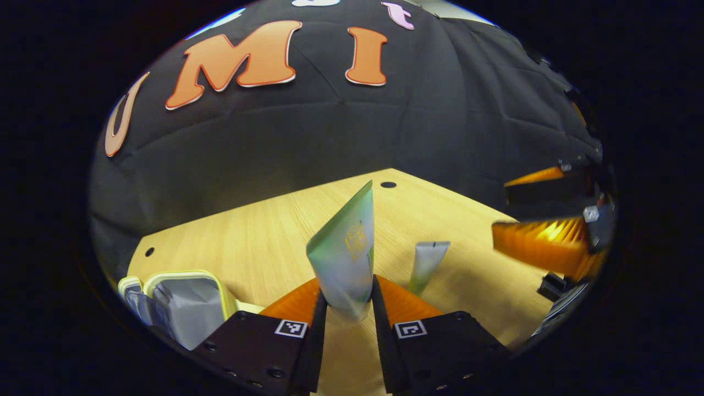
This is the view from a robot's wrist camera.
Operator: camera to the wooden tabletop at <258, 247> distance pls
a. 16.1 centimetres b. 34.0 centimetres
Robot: b. 34.0 centimetres
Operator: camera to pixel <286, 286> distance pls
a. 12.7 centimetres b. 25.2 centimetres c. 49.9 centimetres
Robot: b. 25.2 centimetres
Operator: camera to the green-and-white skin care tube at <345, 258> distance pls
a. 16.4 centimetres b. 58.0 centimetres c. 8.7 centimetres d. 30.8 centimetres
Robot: c. 8.7 centimetres
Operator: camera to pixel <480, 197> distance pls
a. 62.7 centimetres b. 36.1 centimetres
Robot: a. 62.7 centimetres
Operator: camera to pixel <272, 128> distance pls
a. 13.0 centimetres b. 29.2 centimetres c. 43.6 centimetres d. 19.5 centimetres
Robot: c. 43.6 centimetres
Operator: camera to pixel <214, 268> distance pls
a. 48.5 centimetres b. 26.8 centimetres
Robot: b. 26.8 centimetres
